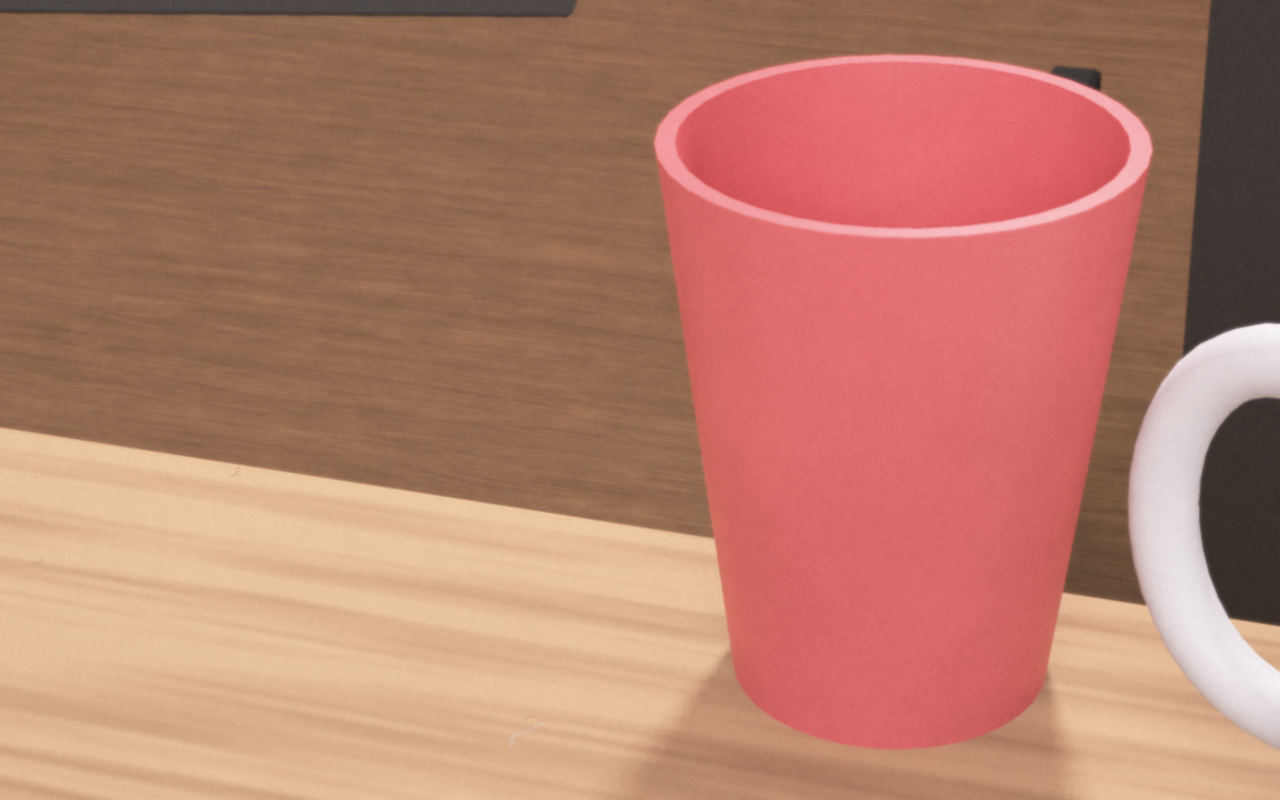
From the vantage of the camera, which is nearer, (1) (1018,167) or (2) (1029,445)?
(2) (1029,445)

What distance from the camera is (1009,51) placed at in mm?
3155

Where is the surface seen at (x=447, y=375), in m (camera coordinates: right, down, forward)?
(-0.177, -0.023, 2.411)

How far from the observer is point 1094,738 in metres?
0.412

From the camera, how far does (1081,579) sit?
2.065 meters

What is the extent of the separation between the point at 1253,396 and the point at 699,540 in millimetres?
135

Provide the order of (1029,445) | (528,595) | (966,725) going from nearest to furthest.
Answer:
(1029,445) → (966,725) → (528,595)

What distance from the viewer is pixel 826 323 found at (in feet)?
1.211

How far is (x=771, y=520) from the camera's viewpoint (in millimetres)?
395

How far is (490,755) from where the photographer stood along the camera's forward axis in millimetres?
411

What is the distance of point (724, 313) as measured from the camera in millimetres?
380

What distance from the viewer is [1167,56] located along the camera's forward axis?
312.7 centimetres

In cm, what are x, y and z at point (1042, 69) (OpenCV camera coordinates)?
(47.5, -39.0, 309.7)

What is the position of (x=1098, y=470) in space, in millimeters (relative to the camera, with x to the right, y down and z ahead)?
(388, 60, 2222)

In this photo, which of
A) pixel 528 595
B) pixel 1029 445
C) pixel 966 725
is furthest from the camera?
pixel 528 595

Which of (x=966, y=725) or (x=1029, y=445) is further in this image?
(x=966, y=725)

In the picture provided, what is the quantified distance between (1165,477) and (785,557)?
0.195 ft

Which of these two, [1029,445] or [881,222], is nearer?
[1029,445]

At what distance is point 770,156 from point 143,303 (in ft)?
7.241

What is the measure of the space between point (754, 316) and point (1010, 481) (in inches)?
1.82

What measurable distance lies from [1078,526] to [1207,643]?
5.850 ft

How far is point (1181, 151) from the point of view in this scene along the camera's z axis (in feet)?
9.375

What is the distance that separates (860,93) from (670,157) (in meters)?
0.050
